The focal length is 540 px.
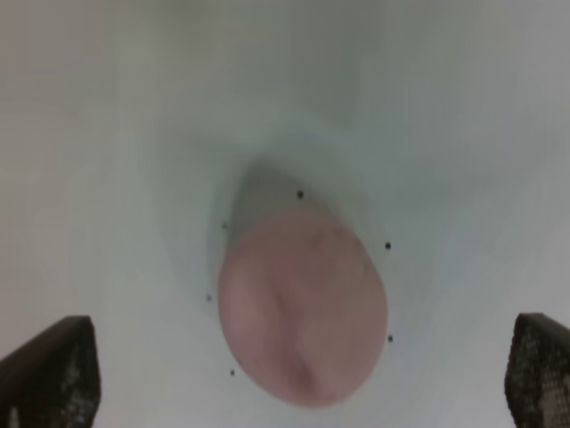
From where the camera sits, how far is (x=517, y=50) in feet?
0.728

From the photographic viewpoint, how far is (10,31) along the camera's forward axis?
220mm

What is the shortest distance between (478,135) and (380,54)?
0.172 ft

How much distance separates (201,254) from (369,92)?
0.097 metres

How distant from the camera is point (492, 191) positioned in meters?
0.228

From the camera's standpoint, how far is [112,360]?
0.234m

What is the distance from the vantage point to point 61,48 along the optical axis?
22.1 cm

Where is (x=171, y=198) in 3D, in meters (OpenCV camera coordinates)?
(-0.048, -0.007, 0.227)

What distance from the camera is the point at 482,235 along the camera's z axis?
9.03 inches

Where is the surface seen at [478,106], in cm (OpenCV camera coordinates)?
(7.9, -4.4, 22.4)

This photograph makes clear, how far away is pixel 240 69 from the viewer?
8.72 inches

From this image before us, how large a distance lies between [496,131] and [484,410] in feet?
0.391

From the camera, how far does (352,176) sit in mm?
226

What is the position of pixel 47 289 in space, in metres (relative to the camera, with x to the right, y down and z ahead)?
(-0.101, 0.031, 0.231)

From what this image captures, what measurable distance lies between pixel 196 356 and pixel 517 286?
14.0 centimetres

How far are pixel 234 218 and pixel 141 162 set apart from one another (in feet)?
0.148

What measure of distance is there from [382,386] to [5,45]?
21.1 centimetres

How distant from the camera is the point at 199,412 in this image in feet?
0.777
